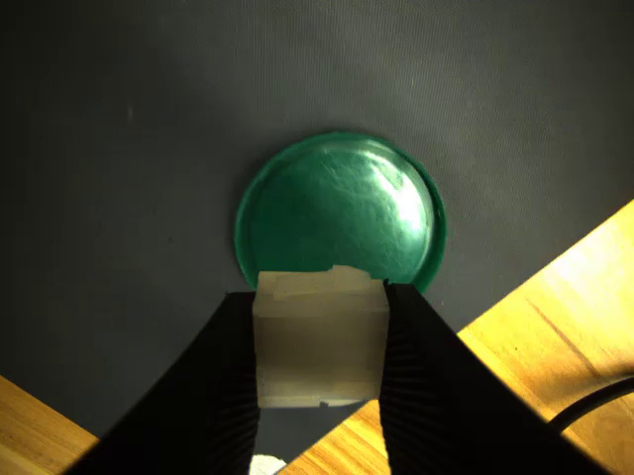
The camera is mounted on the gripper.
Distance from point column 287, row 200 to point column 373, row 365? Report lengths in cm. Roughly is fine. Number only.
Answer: 13
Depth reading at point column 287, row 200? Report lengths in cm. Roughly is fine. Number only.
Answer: 19
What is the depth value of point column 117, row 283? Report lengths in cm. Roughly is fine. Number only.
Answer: 18
